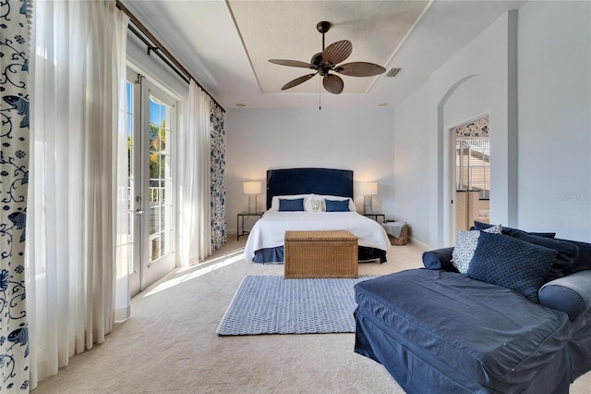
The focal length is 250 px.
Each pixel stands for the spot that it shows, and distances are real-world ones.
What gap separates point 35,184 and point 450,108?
14.5 feet

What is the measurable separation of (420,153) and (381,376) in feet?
12.9

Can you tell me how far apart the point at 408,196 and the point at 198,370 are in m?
4.58

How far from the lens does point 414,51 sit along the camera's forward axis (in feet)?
10.2

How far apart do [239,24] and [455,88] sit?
9.56 feet

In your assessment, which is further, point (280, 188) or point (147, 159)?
point (280, 188)

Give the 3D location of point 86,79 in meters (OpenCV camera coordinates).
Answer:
(-1.42, -0.80, 1.67)

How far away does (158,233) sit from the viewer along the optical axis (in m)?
3.05

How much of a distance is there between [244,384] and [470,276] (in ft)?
5.52

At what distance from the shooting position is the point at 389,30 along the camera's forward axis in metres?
2.66

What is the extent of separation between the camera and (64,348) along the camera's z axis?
155 centimetres

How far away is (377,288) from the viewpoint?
160 cm

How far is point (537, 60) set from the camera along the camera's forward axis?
223 centimetres

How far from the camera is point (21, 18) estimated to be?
1186 millimetres

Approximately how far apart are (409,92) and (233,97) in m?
3.32

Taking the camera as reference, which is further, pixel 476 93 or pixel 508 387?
pixel 476 93

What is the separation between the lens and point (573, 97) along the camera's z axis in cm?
195

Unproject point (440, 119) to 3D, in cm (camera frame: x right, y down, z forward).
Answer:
(218, -115, 369)

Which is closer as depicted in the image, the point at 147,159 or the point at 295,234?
the point at 147,159

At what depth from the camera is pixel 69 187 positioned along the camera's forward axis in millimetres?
1594

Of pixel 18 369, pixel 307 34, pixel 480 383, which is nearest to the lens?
pixel 480 383

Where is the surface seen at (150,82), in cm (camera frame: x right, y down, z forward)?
(-165, -131, 282)

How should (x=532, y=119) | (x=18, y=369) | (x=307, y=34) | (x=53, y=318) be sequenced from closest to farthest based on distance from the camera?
(x=18, y=369) → (x=53, y=318) → (x=532, y=119) → (x=307, y=34)
